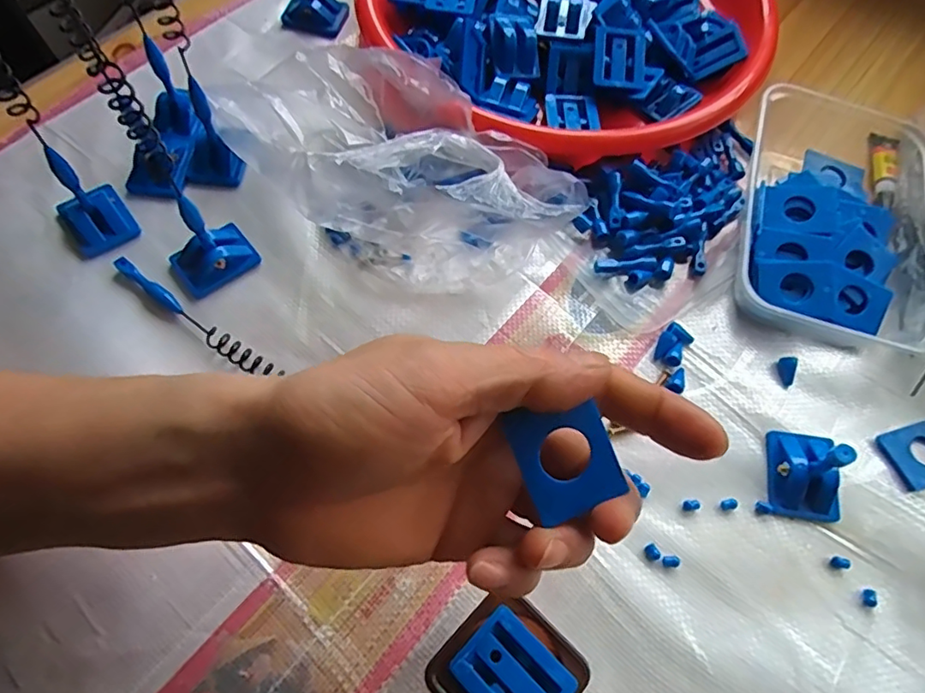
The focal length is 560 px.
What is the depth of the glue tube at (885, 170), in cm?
38.3
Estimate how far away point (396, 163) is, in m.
0.30
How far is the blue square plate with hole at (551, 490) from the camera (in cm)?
18.7
